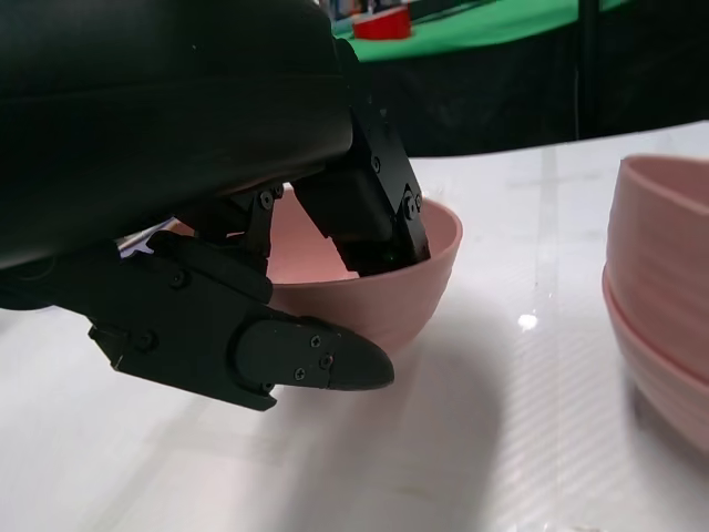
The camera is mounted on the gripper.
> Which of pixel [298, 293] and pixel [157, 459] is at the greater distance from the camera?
pixel [157, 459]
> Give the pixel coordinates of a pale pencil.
no pale pencil visible
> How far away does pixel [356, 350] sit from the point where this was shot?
12.6 centimetres
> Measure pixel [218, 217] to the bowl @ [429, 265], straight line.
6.8 centimetres
